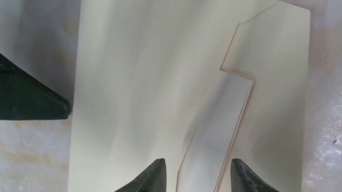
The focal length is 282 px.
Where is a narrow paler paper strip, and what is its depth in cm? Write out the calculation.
Location: (211, 163)
Edges: (183, 160), (221, 172)
Span in the image = √((221 - 183)² + (172 - 160)²) = 40 px
Actual span ≈ 2.5 cm
Depth = focal length × actual span / span in the image = 282 × 2.5 / 40 = 17.6 cm
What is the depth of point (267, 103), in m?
0.15
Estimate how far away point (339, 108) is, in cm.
14.3
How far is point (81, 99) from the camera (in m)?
0.19
